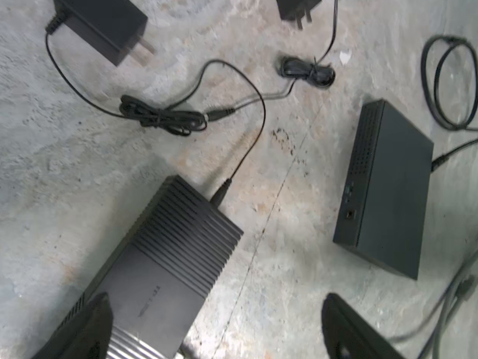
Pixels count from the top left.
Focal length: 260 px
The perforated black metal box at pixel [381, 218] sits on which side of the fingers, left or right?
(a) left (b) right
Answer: b
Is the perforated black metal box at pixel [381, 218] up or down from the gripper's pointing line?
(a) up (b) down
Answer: b
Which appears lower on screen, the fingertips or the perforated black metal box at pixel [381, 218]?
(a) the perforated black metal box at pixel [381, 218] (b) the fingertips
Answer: b
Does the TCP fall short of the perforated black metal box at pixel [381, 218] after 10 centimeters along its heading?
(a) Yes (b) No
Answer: a
